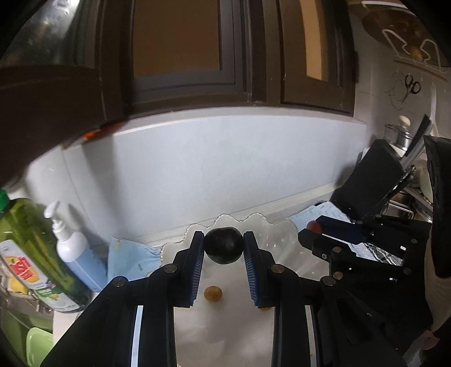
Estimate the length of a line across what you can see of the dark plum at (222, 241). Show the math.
True size ≈ 2.6 cm
Edge pixels: (221, 227), (226, 264)
Size in the image = sqrt((226 - 221)^2 + (264 - 227)^2) = 37 px
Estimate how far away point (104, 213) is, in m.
0.236
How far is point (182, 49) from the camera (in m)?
0.276
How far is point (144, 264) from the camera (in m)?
0.280
